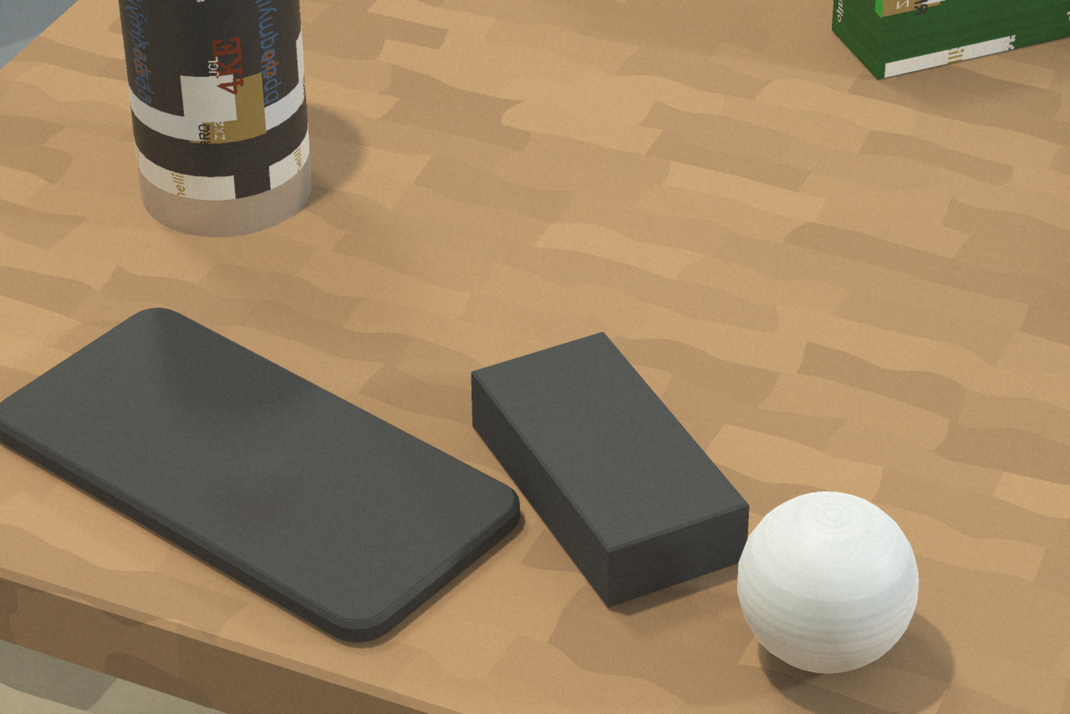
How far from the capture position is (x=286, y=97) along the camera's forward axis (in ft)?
2.98

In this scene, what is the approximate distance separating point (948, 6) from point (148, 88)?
291 mm

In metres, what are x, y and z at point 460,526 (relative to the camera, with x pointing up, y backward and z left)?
(-0.049, -0.797, 0.021)

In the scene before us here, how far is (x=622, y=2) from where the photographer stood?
3.427 feet

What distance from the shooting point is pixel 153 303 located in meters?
0.90

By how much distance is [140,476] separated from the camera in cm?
81.5

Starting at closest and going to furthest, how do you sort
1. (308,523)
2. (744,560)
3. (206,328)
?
(744,560) < (308,523) < (206,328)

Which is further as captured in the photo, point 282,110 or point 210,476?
point 282,110

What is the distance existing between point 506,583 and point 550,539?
0.074 ft

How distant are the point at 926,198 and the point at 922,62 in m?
0.08

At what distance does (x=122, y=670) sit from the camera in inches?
31.40

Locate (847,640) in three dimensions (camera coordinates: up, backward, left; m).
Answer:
(-0.075, -0.733, -0.083)

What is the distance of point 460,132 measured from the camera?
0.97 m

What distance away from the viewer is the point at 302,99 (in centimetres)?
92.0

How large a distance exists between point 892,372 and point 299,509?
0.19 m

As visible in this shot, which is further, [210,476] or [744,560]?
[210,476]

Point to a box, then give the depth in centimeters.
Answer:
(608, 468), 79.5 centimeters

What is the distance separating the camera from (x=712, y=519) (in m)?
0.78
